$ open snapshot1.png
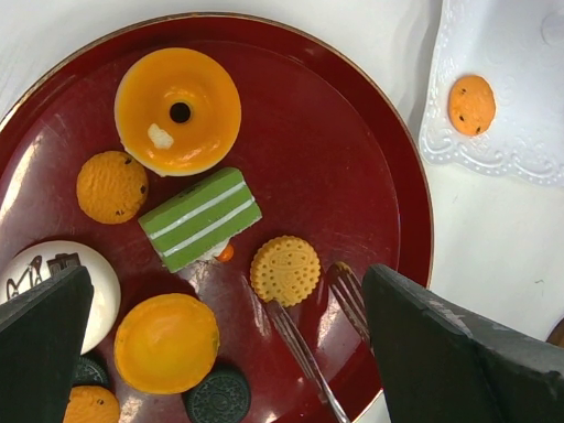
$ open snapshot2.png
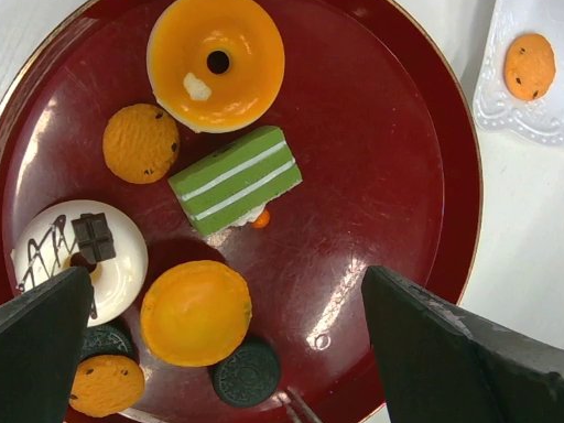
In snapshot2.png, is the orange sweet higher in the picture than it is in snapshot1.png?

no

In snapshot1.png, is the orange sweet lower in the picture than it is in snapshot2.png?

no

